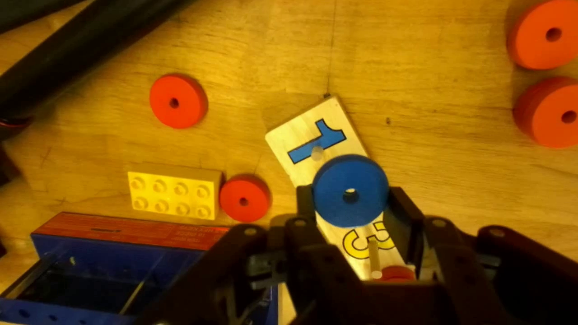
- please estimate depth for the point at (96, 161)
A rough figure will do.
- Approximately 10 inches
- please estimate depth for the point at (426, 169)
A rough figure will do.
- Approximately 9 inches
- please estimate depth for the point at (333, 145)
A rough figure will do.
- Approximately 9 inches
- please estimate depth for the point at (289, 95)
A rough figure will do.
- Approximately 8 inches
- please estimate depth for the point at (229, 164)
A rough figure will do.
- Approximately 9 inches
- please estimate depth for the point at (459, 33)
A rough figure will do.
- Approximately 7 inches
